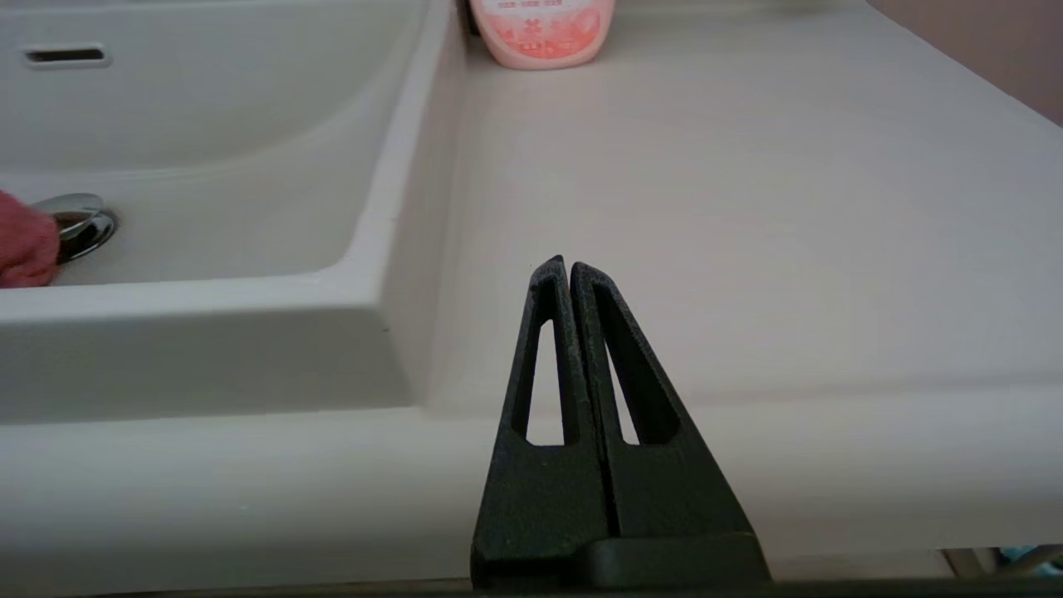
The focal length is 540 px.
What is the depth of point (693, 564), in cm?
6.1
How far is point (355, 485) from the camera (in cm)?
18.4
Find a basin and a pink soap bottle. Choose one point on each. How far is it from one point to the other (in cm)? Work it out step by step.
Basin: pixel (249, 117), depth ≈ 41.8 cm
Pink soap bottle: pixel (544, 34), depth ≈ 38.7 cm
Gap across the image ≈ 23.7 cm
Depth gap = 41.8 - 38.7 = 3.1 cm
Distance = √(gap across the image² + depth gap²) = √(23.7² + 3.1²) = 23.9 cm
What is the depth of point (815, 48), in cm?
40.7
